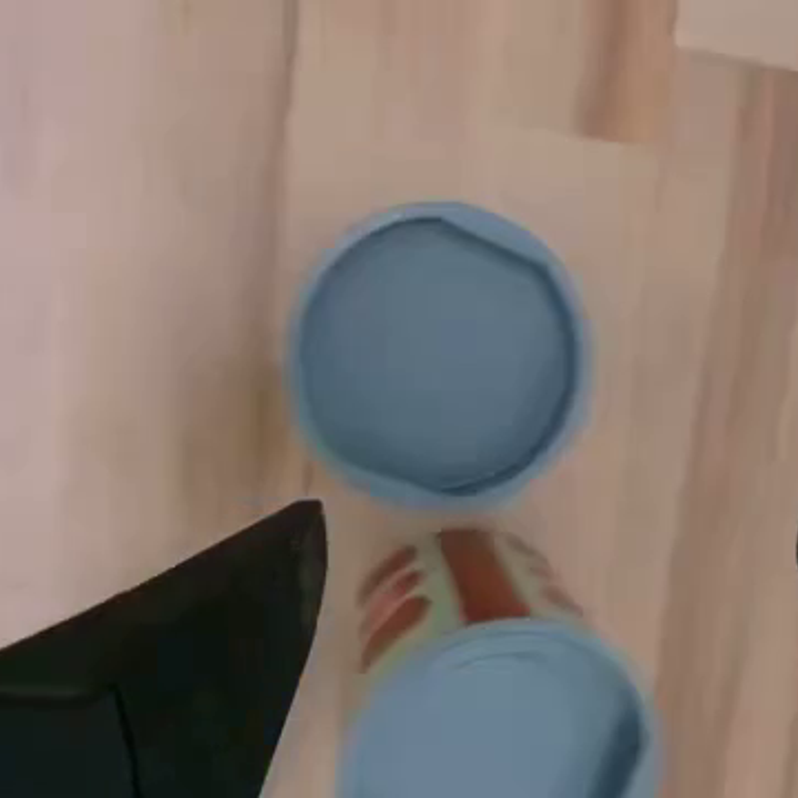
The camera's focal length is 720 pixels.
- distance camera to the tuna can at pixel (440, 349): 0.158 m
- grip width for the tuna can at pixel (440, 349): 0.063 m
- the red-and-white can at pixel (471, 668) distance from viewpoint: 0.137 m
